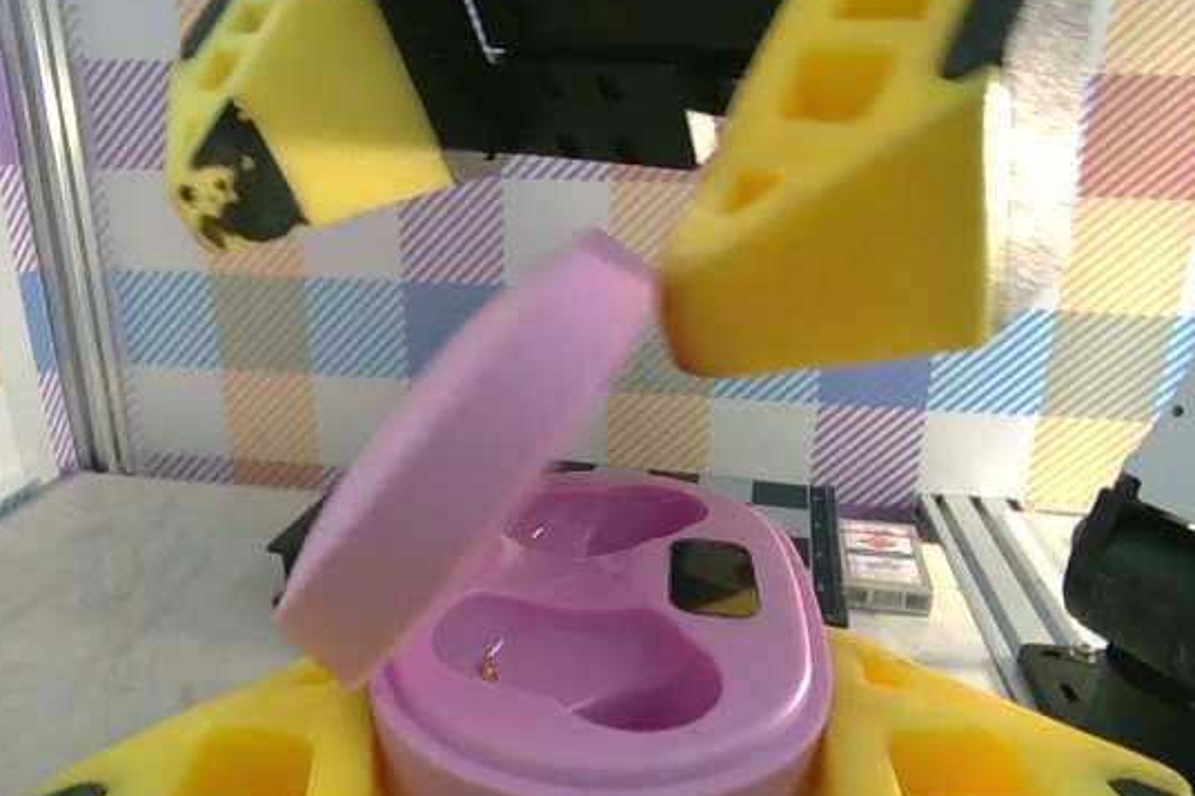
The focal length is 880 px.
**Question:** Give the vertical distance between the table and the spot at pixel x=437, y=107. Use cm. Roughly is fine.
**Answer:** 32 centimeters.

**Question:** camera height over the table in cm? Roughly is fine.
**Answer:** 33 centimeters.

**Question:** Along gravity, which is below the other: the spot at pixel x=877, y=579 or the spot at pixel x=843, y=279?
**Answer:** The spot at pixel x=877, y=579.

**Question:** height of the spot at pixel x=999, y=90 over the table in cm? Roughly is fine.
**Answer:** 33 centimeters.

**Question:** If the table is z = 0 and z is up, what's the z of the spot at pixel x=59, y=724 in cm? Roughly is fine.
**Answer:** 0 centimeters.

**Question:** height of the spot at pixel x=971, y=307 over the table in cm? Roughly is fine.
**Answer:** 30 centimeters.

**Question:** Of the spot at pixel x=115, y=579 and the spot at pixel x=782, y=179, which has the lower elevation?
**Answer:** The spot at pixel x=115, y=579.

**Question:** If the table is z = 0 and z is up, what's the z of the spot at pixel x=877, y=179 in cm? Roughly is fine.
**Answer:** 32 centimeters.

